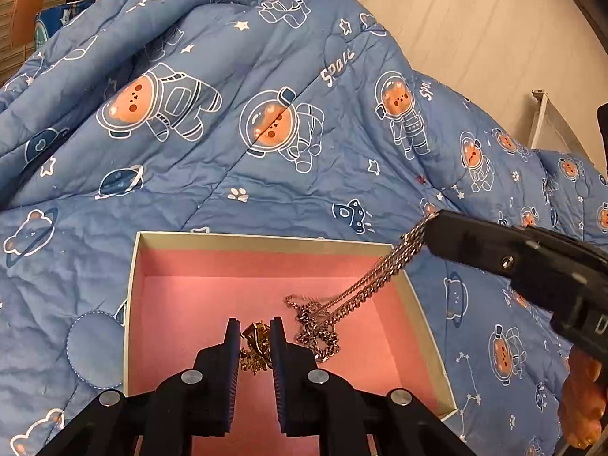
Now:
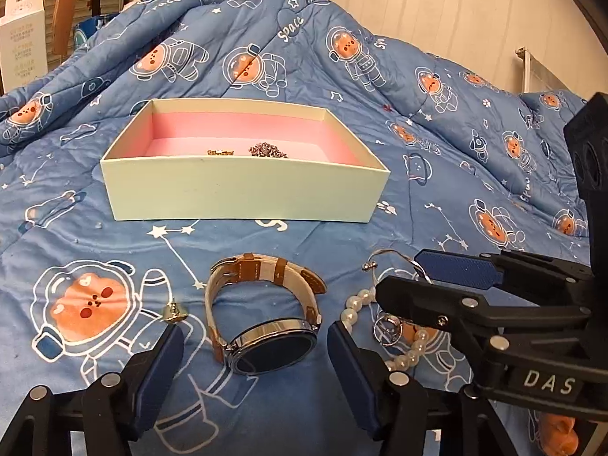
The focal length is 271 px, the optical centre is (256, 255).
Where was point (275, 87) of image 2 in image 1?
[307, 157]
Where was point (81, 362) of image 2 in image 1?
out of view
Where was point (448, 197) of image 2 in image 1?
[475, 334]
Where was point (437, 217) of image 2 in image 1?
[464, 373]
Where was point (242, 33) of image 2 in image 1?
[274, 68]
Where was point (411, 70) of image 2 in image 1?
[455, 135]
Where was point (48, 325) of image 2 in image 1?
out of view
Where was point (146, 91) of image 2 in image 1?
[123, 154]
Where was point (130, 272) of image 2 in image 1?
out of view
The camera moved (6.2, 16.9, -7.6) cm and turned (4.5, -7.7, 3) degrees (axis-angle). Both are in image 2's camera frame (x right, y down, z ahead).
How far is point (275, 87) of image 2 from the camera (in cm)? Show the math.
Same point in image 1: (307, 157)
Lens distortion: too large to triangulate
Depth ≈ 36.3 cm
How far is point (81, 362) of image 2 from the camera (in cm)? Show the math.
Same point in image 1: out of view, so can't triangulate
Depth ≈ 10.2 cm
